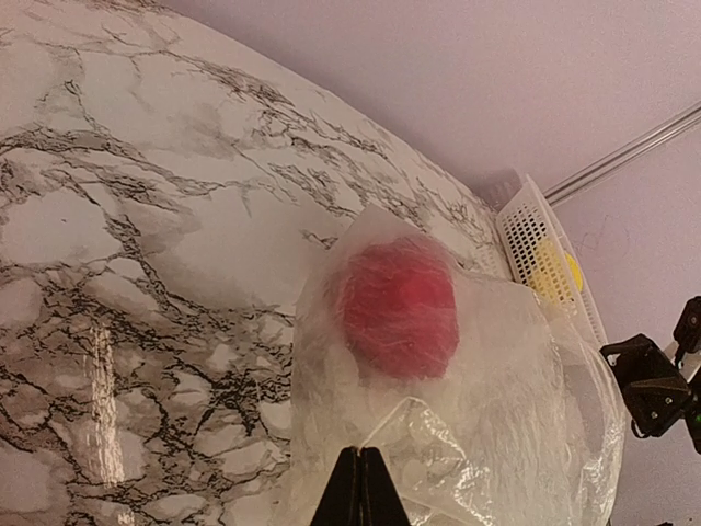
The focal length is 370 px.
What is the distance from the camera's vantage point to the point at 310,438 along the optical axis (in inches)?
6.66

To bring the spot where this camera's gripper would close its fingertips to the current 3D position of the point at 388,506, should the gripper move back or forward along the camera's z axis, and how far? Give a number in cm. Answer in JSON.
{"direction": "back", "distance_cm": 2.9}

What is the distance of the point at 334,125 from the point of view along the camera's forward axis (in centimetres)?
35.9

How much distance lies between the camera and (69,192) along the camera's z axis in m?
0.134

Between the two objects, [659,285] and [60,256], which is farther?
[659,285]

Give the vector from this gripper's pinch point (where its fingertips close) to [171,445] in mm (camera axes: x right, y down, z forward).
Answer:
(-77, 19, 34)

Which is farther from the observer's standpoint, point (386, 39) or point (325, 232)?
point (386, 39)

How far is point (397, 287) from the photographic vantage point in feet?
0.665

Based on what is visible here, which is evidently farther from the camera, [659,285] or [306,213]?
[659,285]

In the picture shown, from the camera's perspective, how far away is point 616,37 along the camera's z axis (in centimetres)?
38.3

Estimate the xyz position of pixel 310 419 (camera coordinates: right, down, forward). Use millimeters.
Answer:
(-23, 74, 173)

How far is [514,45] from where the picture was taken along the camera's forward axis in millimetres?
392

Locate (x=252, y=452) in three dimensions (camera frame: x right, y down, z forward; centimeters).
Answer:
(-4.9, 8.4, 15.3)

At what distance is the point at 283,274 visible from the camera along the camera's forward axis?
0.219 metres

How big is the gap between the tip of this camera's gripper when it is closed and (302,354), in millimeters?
108

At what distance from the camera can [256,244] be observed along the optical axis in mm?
213

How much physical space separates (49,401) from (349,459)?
0.369ft

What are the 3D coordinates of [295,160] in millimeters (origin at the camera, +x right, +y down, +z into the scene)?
(-49, -86, 279)

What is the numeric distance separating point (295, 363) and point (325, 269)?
72 millimetres

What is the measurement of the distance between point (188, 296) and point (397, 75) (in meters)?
0.375

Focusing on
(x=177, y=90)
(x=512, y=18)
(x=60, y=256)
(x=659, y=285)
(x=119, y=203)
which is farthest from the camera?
(x=659, y=285)

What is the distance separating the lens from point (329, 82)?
0.398m

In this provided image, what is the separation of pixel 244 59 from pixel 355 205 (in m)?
0.172

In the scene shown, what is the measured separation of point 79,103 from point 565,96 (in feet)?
2.092

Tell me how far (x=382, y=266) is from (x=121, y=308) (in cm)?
14.0

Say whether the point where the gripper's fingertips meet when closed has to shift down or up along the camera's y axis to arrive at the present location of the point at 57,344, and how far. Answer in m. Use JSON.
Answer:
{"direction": "up", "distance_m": 0.024}

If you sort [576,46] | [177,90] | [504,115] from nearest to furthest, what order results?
[177,90]
[576,46]
[504,115]
